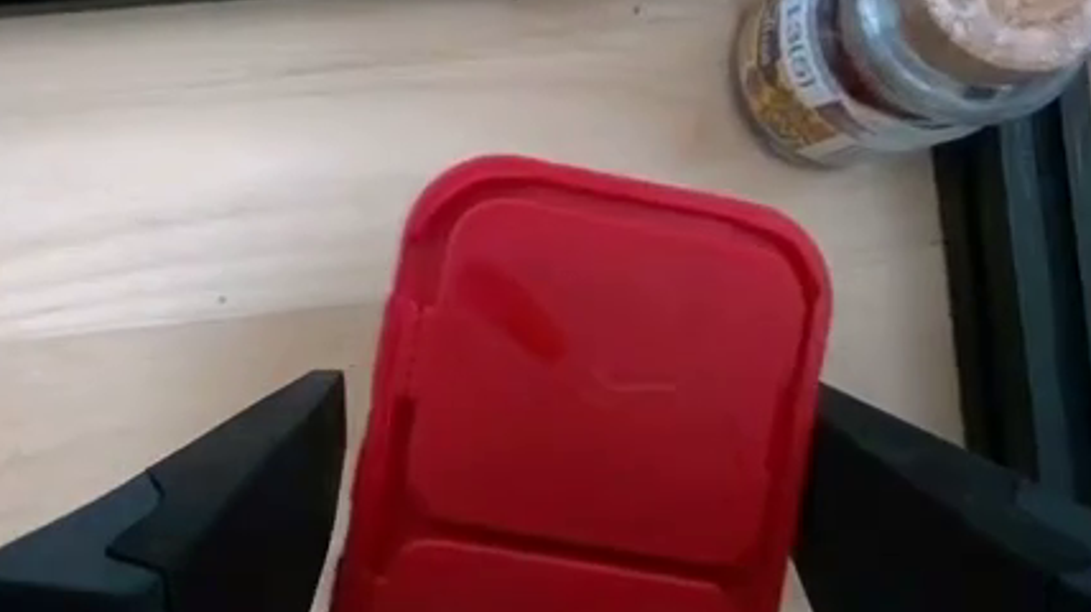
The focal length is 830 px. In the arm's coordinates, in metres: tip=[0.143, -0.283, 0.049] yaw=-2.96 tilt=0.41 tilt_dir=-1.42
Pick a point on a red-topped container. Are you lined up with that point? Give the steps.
Red-topped container: at (582, 460)
Going straight down, the gripper lands at: (553, 396)
Offset right in the image ≈ 0.000 m
Offset up in the image ≈ -0.003 m
Image right, in the arm's axes = (cos(yaw), sin(yaw)) = (cos(-2.96), sin(-2.96)) = (-0.984, -0.181)
Image up, in the arm's axes = (-sin(yaw), cos(yaw)) = (0.181, -0.984)
Move = offset right * image right + offset up * image up = 0.000 * (-0.984, -0.181) + (-0.003) * (0.181, -0.984) = (-0.001, 0.003) m
Goal = tip + move = (0.143, -0.283) + (-0.001, 0.003) = (0.142, -0.280) m
Distance to move = sqrt((-0.001)^2 + 0.003^2) = 0.003 m
Lined up (within 0.02 m)? 0.003 < 0.02, so yes
